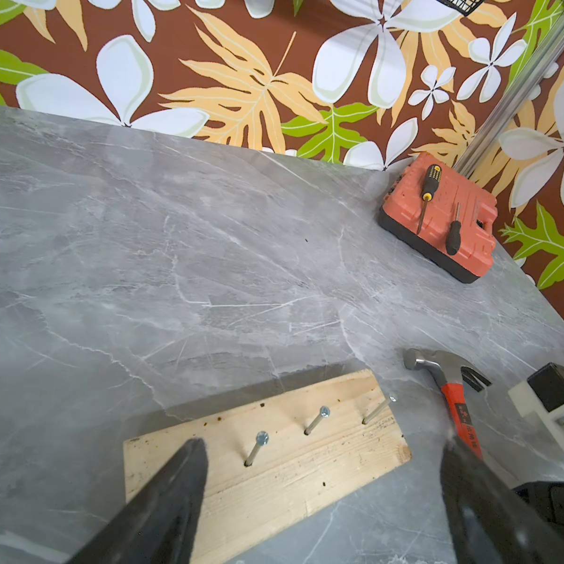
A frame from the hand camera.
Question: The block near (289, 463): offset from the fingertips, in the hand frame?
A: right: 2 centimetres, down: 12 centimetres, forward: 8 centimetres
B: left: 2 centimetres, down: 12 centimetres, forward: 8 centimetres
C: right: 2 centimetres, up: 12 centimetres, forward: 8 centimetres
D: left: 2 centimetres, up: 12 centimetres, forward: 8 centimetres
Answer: B

